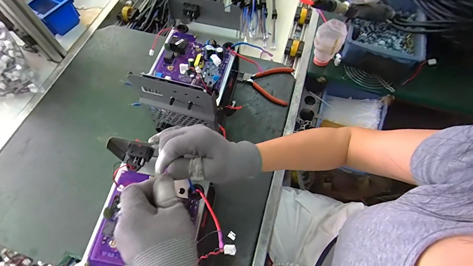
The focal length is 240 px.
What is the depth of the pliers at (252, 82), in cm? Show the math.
Opposite edges: (238, 72), (293, 71)
Physical size across the line of sight ≈ 13.9 cm
Size in the image = √((293 - 238)² + (72 - 71)²) = 55 px
Depth = focal length × physical size / size in the image = 240 × 13.9 / 55 = 60.7 cm
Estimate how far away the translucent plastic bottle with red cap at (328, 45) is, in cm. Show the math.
Opposite edges: (336, 19), (318, 66)
Physical size across the line of sight ≈ 12.4 cm
Size in the image = √((336 - 318)² + (66 - 19)²) = 50 px
Depth = focal length × physical size / size in the image = 240 × 12.4 / 50 = 59.5 cm
